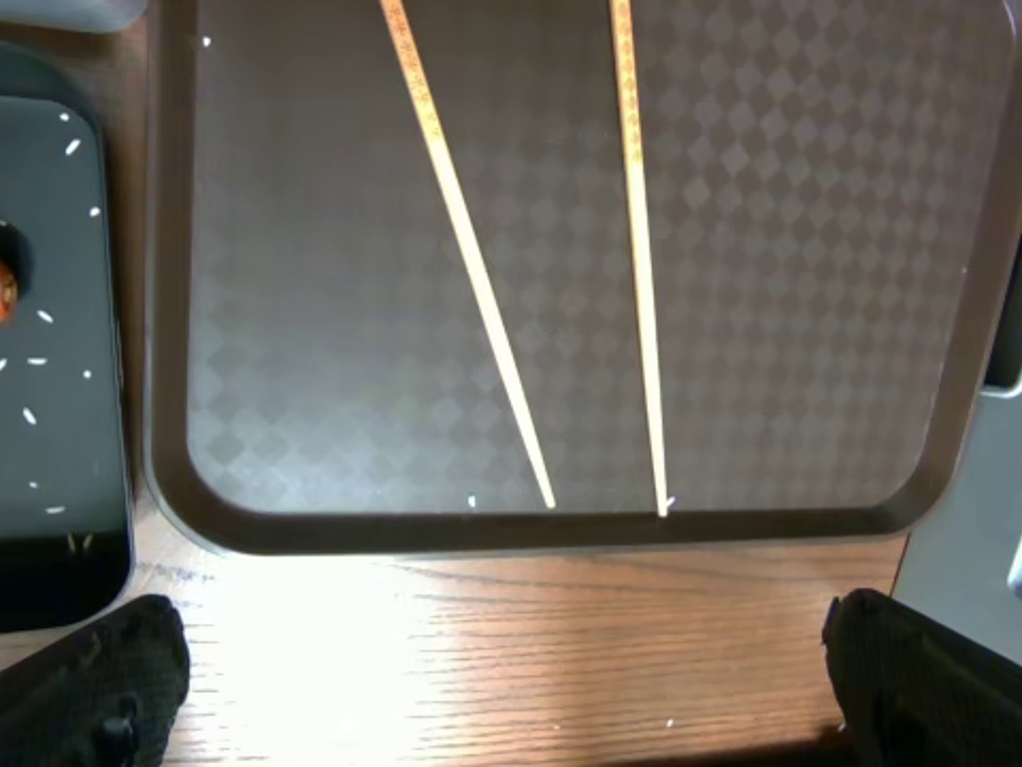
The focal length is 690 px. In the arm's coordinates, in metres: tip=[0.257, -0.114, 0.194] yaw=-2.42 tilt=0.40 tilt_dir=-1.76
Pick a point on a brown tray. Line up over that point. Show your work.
Brown tray: at (844, 120)
Spot straight below the gripper: (342, 365)
Gap right in the image ≈ 0.240 m
Gap up in the image ≈ 0.107 m
Image right, in the arm's axes = (cos(yaw), sin(yaw)) = (cos(-2.42), sin(-2.42)) = (-0.751, -0.661)
Image up, in the arm's axes = (-sin(yaw), cos(yaw)) = (0.661, -0.751)
Move = gap right × image right + gap up × image up = 0.240 × (-0.751, -0.661) + 0.107 × (0.661, -0.751) = (-0.110, -0.239) m
Target = tip + move = (0.257, -0.114) + (-0.110, -0.239) = (0.147, -0.353) m
Distance to move = √((-0.110)² + (-0.239)²) = 0.263 m
Lined up to begin with (within 0.02 m)? 0.263 ≥ 0.02, so no
